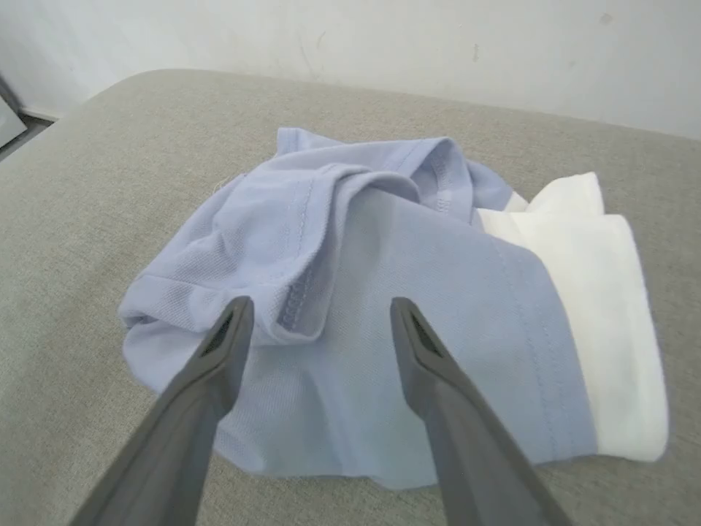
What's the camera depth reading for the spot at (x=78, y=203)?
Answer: The spot at (x=78, y=203) sits about 30 centimetres away.
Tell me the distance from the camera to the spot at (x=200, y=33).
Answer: 61 centimetres from the camera.
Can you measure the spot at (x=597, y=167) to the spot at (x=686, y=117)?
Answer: Around 24 centimetres, point to point.
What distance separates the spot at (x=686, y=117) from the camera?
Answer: It's roughly 40 centimetres from the lens.
